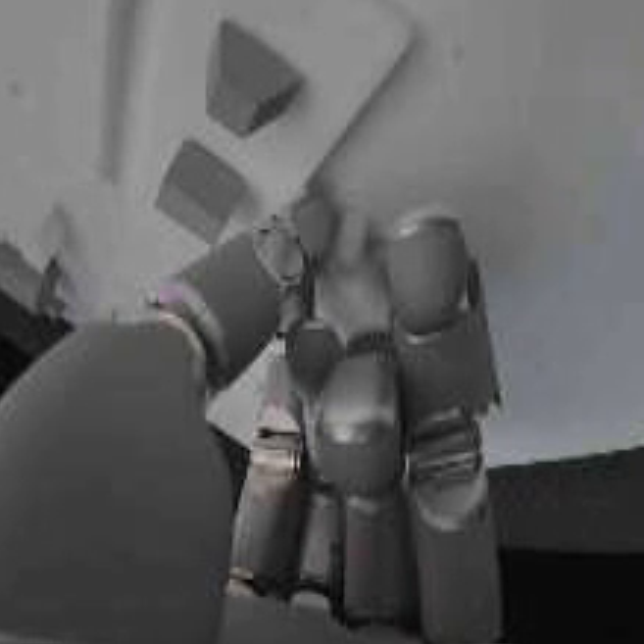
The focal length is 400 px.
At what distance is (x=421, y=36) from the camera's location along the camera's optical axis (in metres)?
0.08

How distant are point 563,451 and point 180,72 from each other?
0.661ft

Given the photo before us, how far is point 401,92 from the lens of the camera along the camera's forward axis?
93mm

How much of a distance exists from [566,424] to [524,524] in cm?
13.1

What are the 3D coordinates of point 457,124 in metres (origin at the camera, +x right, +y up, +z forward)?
(0.034, 0.038, 0.094)

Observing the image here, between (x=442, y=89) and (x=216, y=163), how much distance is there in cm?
6.5

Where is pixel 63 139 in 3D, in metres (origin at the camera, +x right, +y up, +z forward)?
(-0.099, 0.061, 0.129)

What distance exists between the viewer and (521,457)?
0.20 meters

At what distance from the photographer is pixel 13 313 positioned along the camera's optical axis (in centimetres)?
39.9

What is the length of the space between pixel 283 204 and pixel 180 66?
44mm

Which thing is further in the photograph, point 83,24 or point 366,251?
point 366,251

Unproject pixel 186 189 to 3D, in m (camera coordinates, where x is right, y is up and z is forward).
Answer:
(-0.037, 0.030, 0.105)

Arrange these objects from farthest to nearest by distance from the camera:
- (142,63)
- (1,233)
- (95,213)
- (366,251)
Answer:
(1,233) → (95,213) → (366,251) → (142,63)

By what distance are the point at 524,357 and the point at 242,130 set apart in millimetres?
117

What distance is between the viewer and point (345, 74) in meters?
0.09

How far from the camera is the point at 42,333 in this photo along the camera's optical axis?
1.350ft

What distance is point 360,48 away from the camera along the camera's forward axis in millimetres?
80

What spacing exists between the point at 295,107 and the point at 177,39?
0.03 metres

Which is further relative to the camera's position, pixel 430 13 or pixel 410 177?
pixel 410 177

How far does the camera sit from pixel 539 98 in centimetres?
8.1

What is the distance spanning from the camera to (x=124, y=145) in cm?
13.3

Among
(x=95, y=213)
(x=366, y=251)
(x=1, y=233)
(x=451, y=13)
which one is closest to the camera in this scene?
(x=451, y=13)

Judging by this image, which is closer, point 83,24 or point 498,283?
point 83,24
